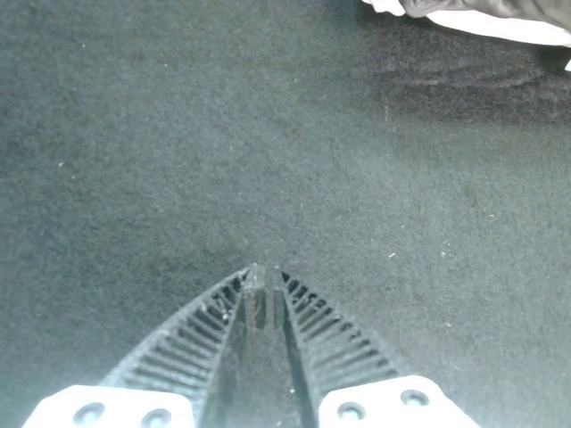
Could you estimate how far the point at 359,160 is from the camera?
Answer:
6.7in.
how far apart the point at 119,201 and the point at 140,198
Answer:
0.3in.
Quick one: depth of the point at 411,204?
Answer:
6.6in.
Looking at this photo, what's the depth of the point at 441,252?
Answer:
6.5in.
